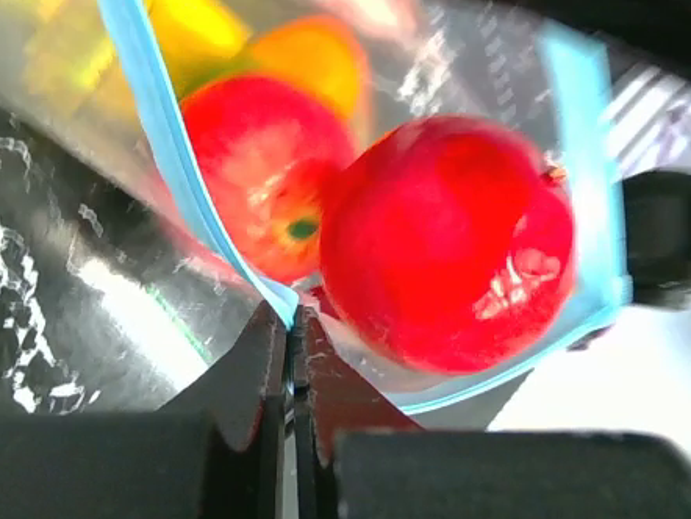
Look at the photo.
Compare the spot at pixel (627,355) with the spot at pixel (197,52): which one is closer to the camera?
Answer:
The spot at pixel (197,52)
Measure how far the spot at pixel (643,136) and the spot at pixel (494,354) are from each other. No need to be exact.
Answer:
49 cm
Distance from camera to the spot at pixel (643,136) minus distance to the spot at pixel (305,71): what is it? No need to be exact.
Answer:
33 cm
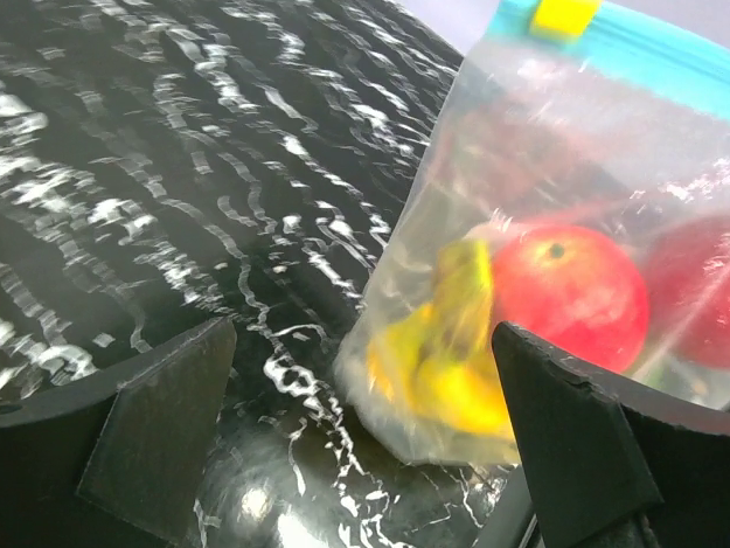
Compare the spot at pixel (652,506) with the spot at pixel (94,85): which one is closer to the camera?
Answer:
The spot at pixel (652,506)
Measure how far the spot at pixel (229,175) and the spot at pixel (366,296) are from each other. No need to be exact.
Answer:
17 cm
Distance from camera to the spot at pixel (338,34) minus distance to the spot at pixel (366,296): what is it? No need to be exact.
Answer:
21 cm
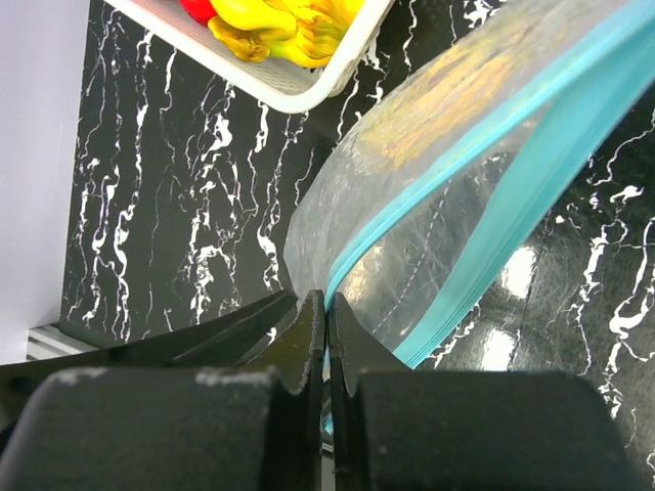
Compare the spot at pixel (280,224) with the spot at pixel (53,152): which one is closer to the camera?
Answer:
The spot at pixel (280,224)
Measure how far the spot at pixel (269,142) and the spot at pixel (194,141) are from each other. No need to be exact.
Answer:
10 cm
Distance from camera to the spot at pixel (51,217) minus distance to the spot at pixel (269,142): what is it? No need to be exact.
Answer:
13 cm
